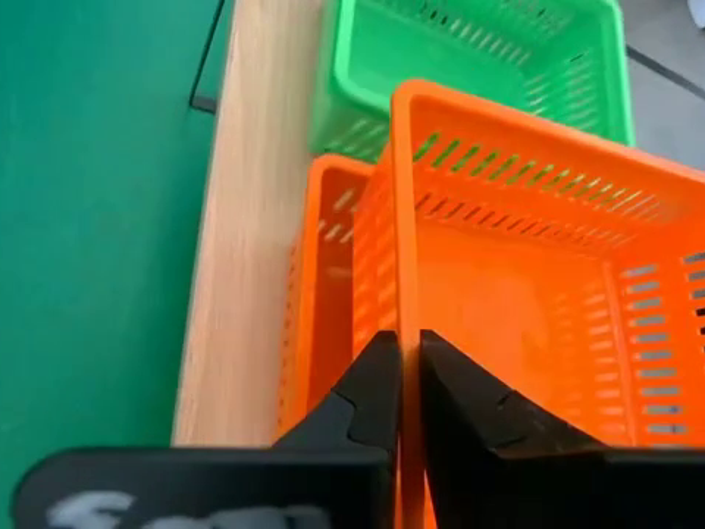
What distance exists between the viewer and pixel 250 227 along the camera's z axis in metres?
0.19

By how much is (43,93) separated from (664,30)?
114.81 inches

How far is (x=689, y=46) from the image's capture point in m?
2.44

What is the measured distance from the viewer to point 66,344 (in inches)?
10.85

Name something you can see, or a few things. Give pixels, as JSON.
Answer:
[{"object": "orange basket", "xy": [326, 265]}]

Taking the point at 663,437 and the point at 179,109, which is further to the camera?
the point at 179,109

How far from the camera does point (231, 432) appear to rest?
164 mm

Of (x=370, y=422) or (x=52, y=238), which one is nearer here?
(x=370, y=422)

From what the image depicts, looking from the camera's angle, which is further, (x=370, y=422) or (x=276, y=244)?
(x=276, y=244)

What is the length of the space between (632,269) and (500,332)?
7.2 centimetres

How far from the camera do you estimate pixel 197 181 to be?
33.3cm

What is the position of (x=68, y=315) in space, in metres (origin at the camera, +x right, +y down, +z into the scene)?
(-0.166, 0.030, 0.280)

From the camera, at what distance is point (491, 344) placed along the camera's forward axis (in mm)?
176

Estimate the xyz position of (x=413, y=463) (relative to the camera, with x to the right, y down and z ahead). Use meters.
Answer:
(0.011, 0.037, 0.088)

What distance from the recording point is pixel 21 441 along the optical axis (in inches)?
10.06

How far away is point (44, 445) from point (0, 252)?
112mm

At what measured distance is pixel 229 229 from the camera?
186mm

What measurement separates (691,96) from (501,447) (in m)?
2.92
